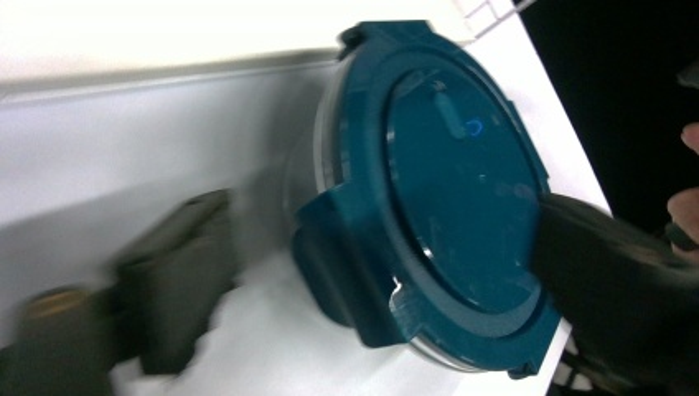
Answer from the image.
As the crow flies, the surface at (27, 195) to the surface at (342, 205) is 10.1cm.
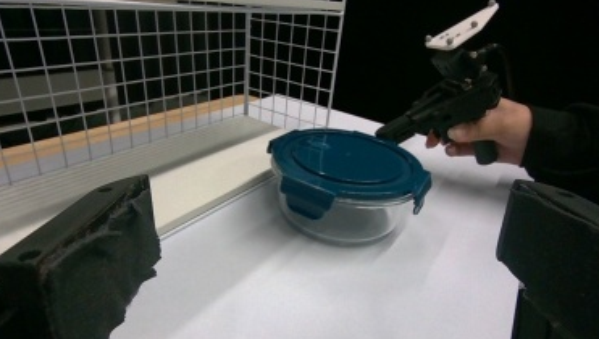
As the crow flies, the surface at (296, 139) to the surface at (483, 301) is 22.8cm.
